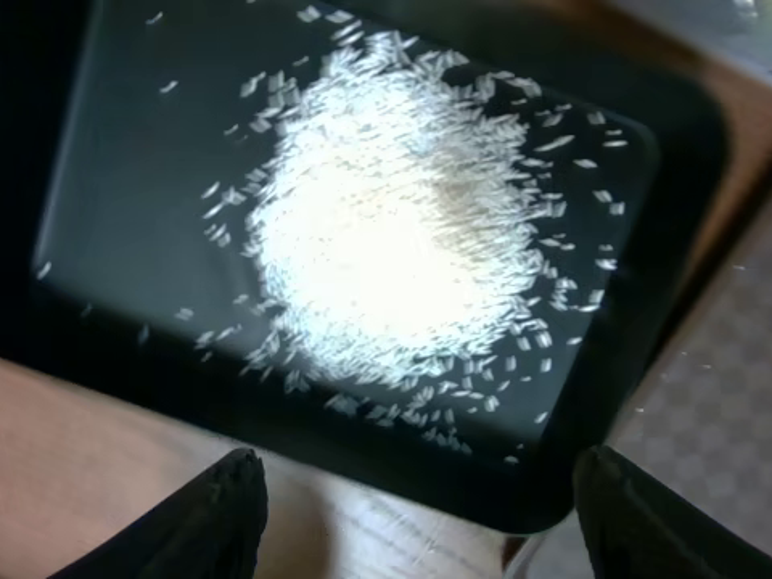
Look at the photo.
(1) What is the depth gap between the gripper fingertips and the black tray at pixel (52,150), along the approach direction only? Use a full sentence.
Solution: Moving straight along its axis, the tool tip reaches the level of the black tray at pixel (52,150) after 16cm.
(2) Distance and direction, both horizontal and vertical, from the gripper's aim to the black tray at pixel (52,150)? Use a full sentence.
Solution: Depth aside, aligning with the black tray at pixel (52,150) needs a move of 16cm left and 3cm up.
